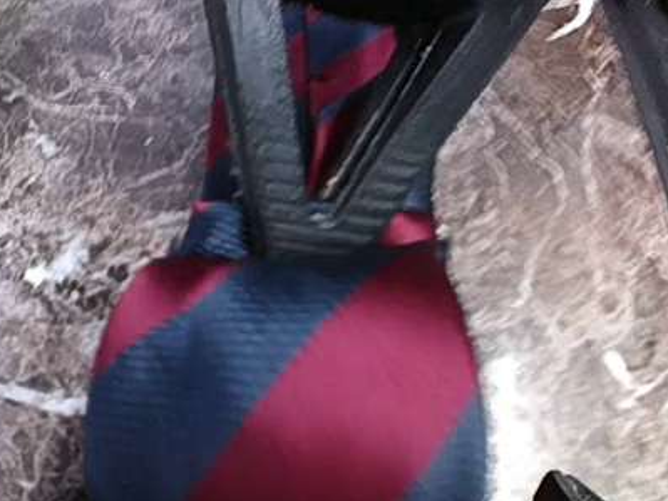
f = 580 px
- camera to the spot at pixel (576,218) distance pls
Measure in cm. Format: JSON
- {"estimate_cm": 15.7}
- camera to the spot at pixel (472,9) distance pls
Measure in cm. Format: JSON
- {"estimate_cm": 9.4}
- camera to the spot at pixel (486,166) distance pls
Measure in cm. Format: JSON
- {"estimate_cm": 16.6}
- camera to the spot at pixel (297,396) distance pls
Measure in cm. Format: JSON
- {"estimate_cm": 7.3}
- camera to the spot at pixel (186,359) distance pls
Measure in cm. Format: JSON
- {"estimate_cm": 7.7}
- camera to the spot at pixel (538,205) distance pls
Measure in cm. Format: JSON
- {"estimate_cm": 15.9}
